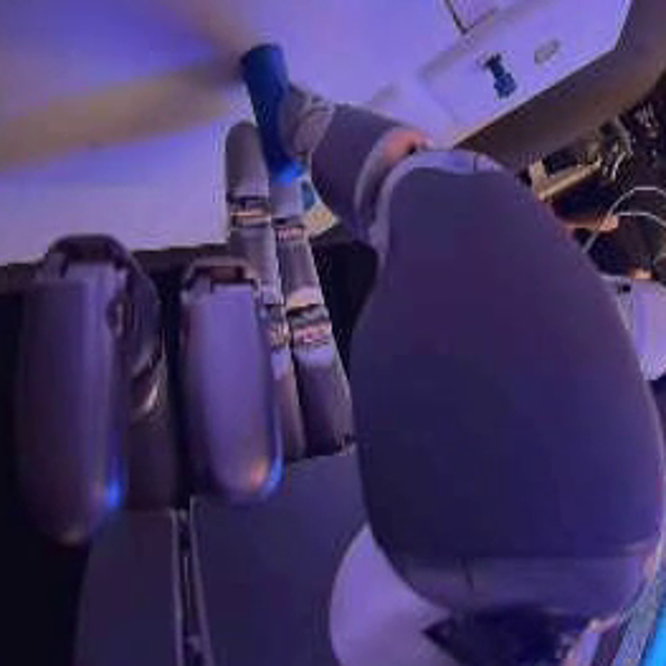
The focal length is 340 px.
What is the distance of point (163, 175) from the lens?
16.4 cm

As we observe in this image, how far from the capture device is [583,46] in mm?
186

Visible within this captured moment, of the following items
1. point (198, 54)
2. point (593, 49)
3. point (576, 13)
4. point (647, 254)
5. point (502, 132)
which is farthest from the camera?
point (647, 254)

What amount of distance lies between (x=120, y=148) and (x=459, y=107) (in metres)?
0.231

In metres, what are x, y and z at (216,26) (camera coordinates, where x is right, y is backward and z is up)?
(-0.043, -0.094, 0.083)

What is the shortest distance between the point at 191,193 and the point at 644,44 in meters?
0.460

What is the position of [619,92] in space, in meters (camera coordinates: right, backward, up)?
(0.427, -0.335, 0.269)

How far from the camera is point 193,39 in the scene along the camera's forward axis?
0.095 m

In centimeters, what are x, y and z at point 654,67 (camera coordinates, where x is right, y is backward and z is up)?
(45.8, -27.8, 28.0)

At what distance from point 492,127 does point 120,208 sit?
13.53 inches

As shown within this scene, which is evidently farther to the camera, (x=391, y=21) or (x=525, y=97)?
(x=525, y=97)

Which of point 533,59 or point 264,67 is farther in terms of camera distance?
point 533,59

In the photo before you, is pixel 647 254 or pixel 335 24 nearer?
pixel 335 24

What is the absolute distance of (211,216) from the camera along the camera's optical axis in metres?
0.243

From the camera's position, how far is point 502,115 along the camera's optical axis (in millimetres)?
278

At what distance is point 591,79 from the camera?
261 millimetres

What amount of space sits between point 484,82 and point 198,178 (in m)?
0.199

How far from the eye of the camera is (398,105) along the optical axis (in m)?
0.190

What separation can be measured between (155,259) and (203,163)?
5.92 inches

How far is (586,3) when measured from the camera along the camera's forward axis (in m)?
0.133

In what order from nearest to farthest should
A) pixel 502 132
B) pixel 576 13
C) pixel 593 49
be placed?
pixel 576 13
pixel 593 49
pixel 502 132

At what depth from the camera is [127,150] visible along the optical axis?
131 millimetres

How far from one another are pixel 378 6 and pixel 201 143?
10.0 centimetres
